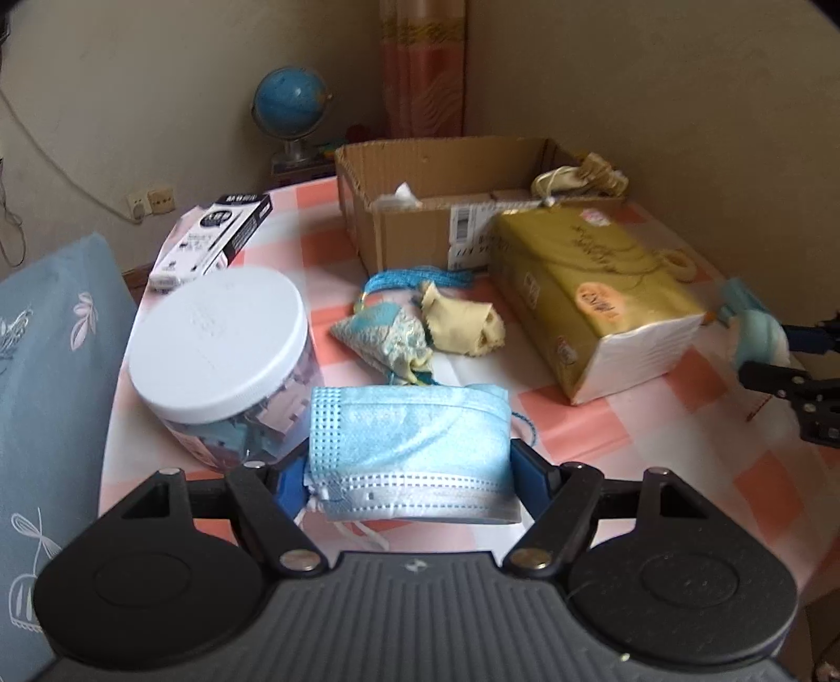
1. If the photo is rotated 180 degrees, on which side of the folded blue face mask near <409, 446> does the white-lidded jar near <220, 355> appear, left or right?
right
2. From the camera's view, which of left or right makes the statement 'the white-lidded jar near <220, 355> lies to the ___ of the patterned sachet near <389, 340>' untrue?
right
